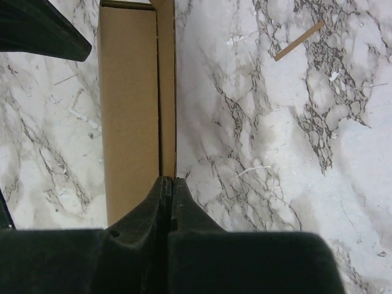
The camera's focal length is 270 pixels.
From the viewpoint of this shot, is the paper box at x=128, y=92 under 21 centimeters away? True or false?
true
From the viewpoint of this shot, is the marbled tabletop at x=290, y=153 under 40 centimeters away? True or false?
true
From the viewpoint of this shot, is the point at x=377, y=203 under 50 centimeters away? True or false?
true
